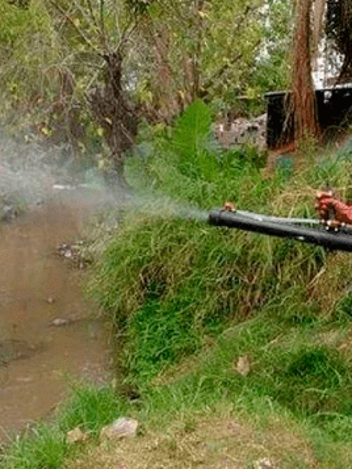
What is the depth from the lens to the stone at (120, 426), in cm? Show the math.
Edges: (101, 431), (139, 425)
Actual size across the line of sight ≈ 20.6 cm
Apparent size = √((139 − 101)² + (431 − 425)²) = 38 px
Focal length ≈ 840 px
Distance = focal length × actual size / apparent size = 840 × 20.6 / 38 = 455.4 cm
